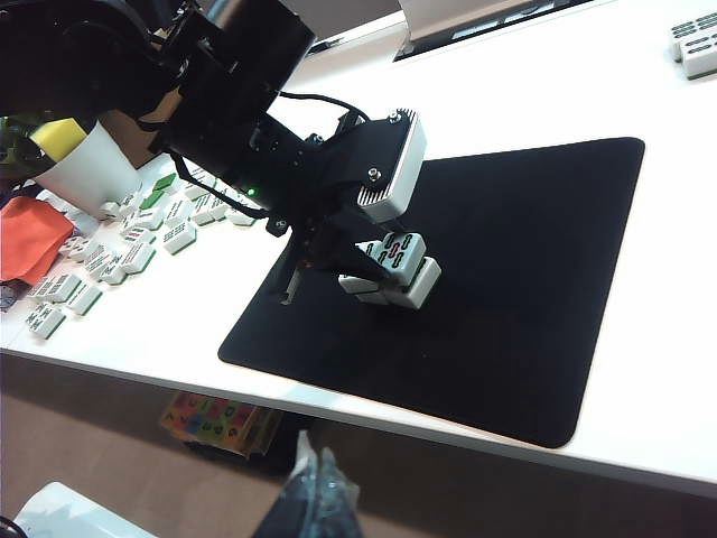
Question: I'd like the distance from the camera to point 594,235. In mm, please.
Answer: 400

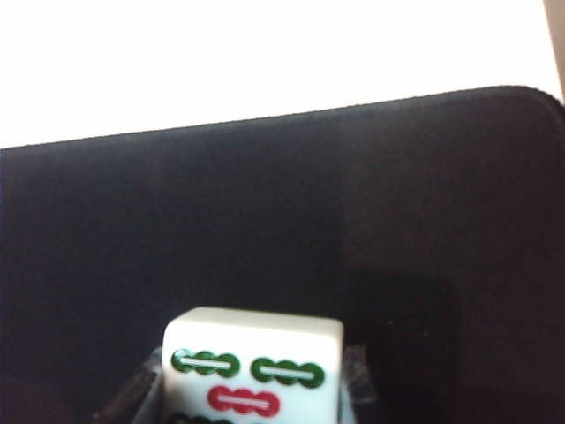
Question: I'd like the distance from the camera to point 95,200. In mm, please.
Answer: 132

